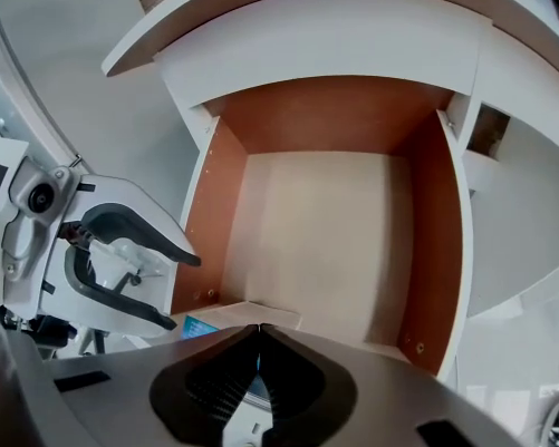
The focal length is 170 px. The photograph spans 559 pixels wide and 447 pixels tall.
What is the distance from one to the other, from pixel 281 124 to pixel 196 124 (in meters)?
0.116

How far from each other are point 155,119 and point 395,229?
73.5 centimetres

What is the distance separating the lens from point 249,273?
0.807 feet

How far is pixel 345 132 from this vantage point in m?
0.210

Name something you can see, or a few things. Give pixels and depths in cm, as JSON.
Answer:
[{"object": "pale floor", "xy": [317, 230], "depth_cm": 23.5}]

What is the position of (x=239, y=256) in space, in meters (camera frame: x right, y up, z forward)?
(-0.063, -0.053, 0.256)

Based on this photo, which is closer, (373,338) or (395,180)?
(373,338)

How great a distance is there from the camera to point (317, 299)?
215mm

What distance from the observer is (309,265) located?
0.227 metres

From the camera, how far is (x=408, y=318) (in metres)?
0.166

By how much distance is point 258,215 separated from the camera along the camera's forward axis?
264 mm

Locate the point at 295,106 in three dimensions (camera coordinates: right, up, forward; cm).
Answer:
(2.1, 14.5, 18.8)

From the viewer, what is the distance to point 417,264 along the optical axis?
0.581 feet

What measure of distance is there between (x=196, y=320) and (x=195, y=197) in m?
0.141

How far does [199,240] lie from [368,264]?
0.736ft

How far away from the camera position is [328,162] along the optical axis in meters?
0.250

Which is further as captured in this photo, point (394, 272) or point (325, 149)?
point (325, 149)

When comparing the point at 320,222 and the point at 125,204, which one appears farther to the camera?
the point at 320,222
